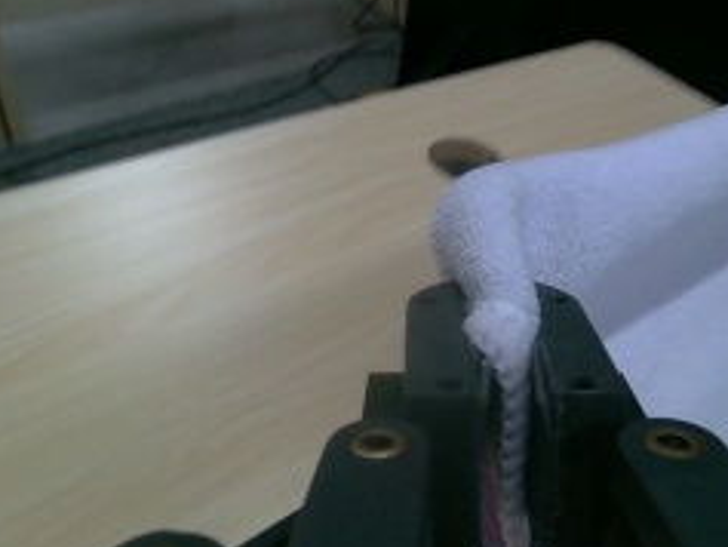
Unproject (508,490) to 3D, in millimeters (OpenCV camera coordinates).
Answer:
(20, 29, 88)

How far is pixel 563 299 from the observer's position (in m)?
0.10

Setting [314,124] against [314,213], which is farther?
[314,124]

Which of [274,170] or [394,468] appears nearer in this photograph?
[394,468]

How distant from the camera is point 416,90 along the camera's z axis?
18.57 inches

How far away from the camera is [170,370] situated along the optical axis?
0.917 ft

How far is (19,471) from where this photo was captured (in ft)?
0.79

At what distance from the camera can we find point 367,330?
30.6 centimetres

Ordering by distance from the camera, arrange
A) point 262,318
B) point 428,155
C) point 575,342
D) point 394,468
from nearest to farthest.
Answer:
point 394,468
point 575,342
point 262,318
point 428,155

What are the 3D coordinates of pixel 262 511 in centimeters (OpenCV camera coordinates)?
(-3.6, 8.5, 23.9)

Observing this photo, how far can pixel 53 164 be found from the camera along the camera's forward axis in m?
1.38

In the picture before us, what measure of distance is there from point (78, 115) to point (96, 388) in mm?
1396

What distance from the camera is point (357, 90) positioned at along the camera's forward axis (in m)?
1.79

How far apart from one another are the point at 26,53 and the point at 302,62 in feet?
2.14

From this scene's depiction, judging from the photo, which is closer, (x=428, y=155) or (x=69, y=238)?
(x=69, y=238)

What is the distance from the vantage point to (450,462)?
7.7 cm

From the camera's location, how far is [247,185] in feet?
1.22

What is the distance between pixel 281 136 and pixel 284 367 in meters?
0.17

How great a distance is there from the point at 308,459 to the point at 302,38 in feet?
6.00

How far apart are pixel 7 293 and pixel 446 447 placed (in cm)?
27.4

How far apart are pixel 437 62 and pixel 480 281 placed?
1431 mm

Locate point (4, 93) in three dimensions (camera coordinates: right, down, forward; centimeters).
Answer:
(-67.3, -33.7, 132.8)

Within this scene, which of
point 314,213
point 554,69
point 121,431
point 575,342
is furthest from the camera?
point 554,69
